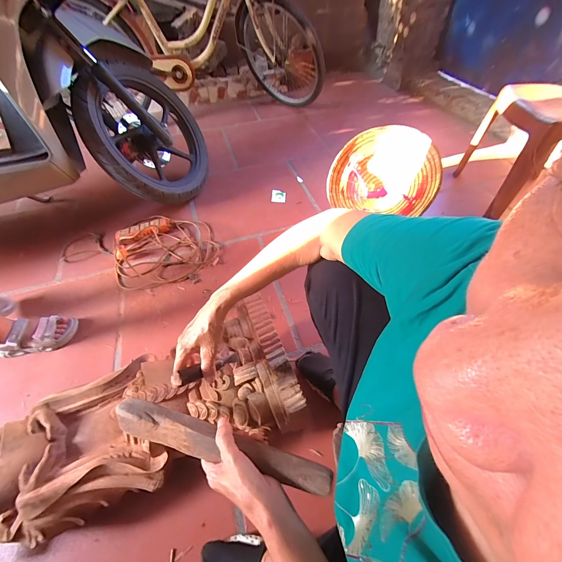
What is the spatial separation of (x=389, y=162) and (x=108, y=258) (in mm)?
1174

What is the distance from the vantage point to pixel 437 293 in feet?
0.730

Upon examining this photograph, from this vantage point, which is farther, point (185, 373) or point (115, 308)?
point (115, 308)

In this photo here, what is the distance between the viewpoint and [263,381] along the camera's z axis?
53.6 centimetres

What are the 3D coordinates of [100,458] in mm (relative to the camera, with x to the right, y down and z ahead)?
(-333, 328, 506)

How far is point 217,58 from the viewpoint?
1.687 meters

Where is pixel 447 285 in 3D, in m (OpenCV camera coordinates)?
(0.132, 0.004, 0.216)

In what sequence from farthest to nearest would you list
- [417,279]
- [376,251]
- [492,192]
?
[492,192]
[376,251]
[417,279]

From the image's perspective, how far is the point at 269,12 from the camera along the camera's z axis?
1.280 m

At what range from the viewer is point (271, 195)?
1.234 meters

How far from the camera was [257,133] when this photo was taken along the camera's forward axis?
4.904 feet

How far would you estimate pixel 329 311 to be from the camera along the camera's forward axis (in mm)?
431

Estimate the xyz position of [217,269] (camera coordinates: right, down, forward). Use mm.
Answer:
(-226, -43, 978)

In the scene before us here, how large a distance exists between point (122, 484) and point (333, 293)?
20.59 inches

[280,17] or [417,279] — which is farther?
[280,17]

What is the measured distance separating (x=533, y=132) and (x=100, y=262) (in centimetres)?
157.3

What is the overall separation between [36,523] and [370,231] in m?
0.732

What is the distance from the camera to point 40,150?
0.865 metres

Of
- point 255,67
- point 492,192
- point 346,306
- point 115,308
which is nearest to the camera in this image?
point 346,306

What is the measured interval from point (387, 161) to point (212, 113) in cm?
123.7

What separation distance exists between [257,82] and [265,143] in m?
0.613

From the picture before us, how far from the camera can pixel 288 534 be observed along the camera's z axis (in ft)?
1.009

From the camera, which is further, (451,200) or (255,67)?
(255,67)
